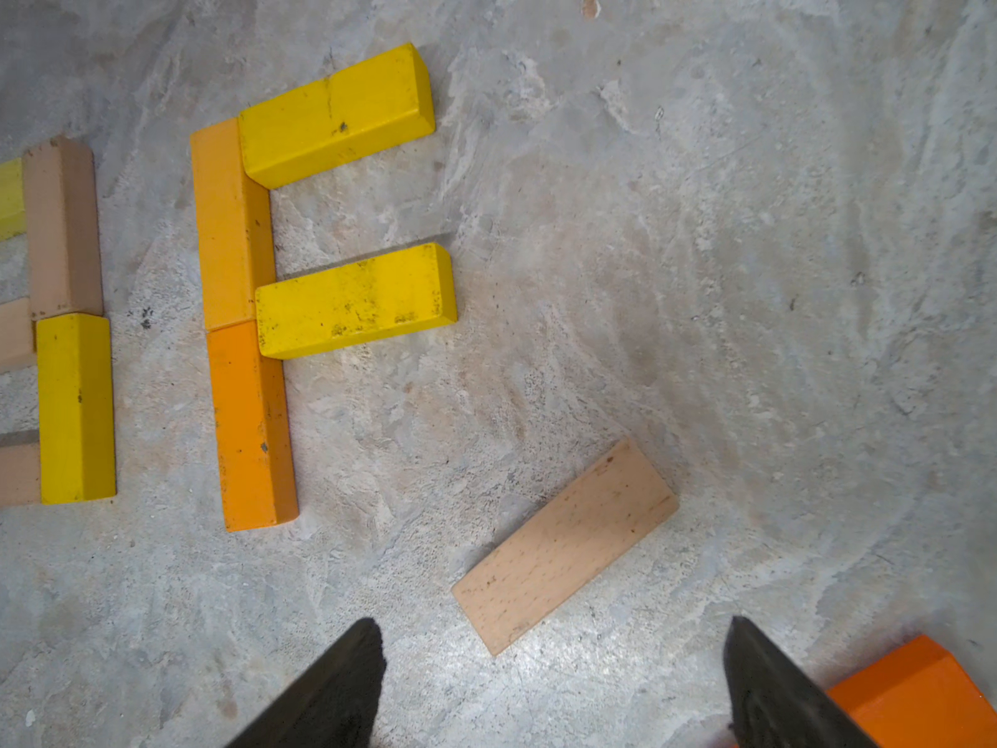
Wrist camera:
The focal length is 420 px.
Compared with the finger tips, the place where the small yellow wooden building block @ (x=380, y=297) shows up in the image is higher.
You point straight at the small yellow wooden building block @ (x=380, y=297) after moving 2.9 inches to the left and 1.7 inches up.
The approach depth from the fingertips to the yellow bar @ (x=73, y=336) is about 5.7 inches.
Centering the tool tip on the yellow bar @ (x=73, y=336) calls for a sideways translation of 9.9 inches to the left.
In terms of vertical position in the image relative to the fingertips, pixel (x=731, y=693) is further down.
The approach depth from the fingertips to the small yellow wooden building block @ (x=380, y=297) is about 4.5 inches.
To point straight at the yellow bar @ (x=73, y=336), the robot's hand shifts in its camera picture up.
